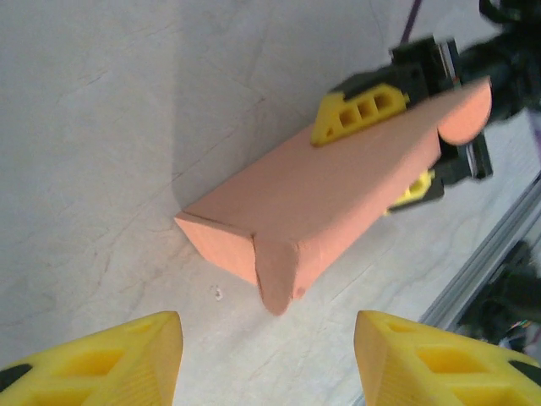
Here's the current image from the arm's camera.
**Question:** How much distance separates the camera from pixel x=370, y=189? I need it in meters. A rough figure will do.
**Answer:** 0.14

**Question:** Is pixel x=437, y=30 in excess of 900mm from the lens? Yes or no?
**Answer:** No.

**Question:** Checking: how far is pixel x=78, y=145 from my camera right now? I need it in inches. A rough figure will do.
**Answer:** 8

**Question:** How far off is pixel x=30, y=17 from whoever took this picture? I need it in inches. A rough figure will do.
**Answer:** 8

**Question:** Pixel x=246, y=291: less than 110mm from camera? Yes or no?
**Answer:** No.

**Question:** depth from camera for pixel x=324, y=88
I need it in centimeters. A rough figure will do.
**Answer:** 31

